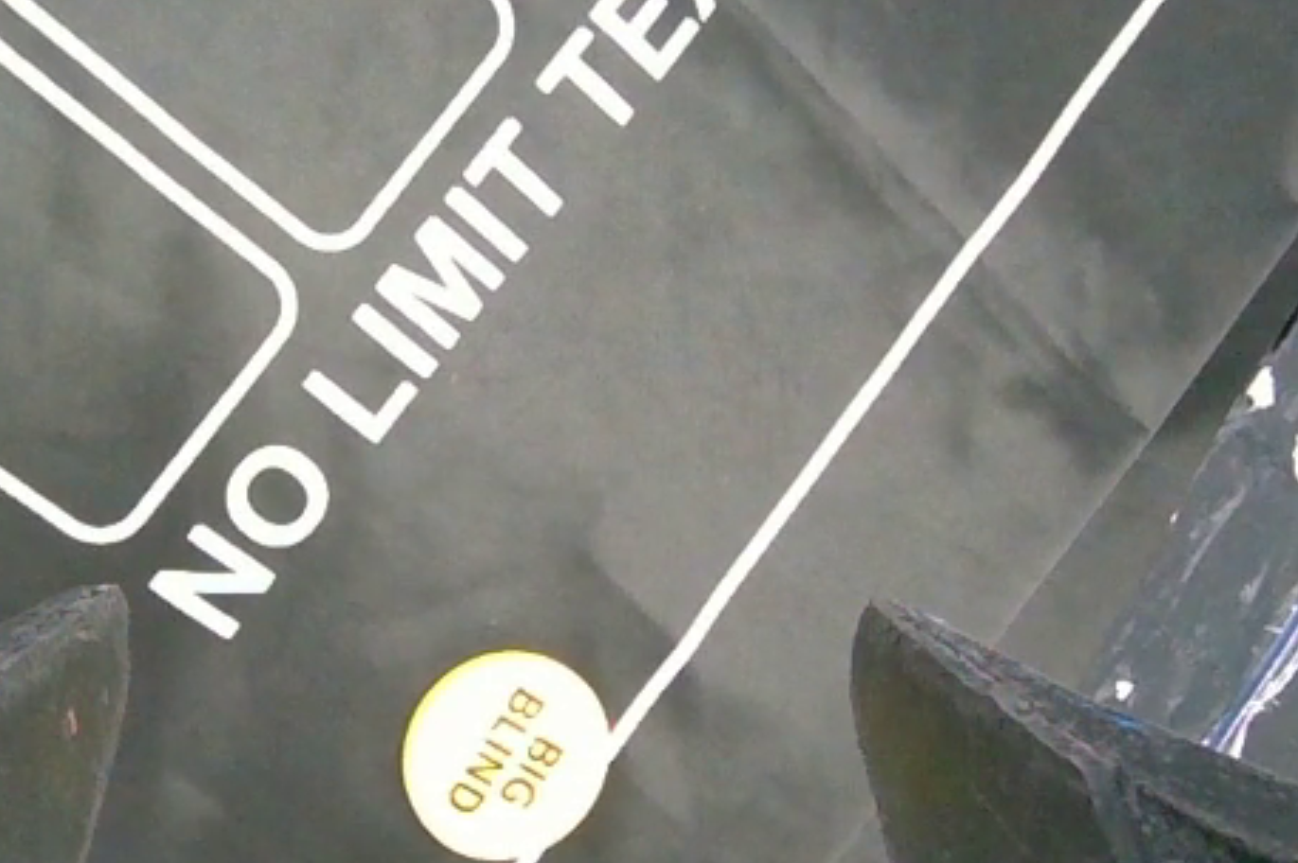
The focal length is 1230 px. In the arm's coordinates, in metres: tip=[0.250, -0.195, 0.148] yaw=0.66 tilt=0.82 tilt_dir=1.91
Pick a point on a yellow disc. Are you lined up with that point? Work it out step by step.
Yellow disc: at (504, 753)
Where the gripper would land if it went straight down: (303, 491)
Gap right in the image: about 0.048 m
Gap up in the image: about -0.066 m
Image right, in the arm's axes = (cos(yaw), sin(yaw)) = (cos(0.66), sin(0.66)) = (0.790, 0.613)
Image up, in the arm's axes = (-sin(yaw), cos(yaw)) = (-0.613, 0.790)
Move = gap right * image right + gap up * image up = 0.048 * (0.790, 0.613) + (-0.066) * (-0.613, 0.790) = (0.078, -0.023) m
Goal = tip + move = (0.250, -0.195) + (0.078, -0.023) = (0.328, -0.218) m
Distance to move = sqrt(0.078^2 + (-0.023)^2) = 0.081 m
Lined up (within 0.02 m)? 0.081 >= 0.02, so no
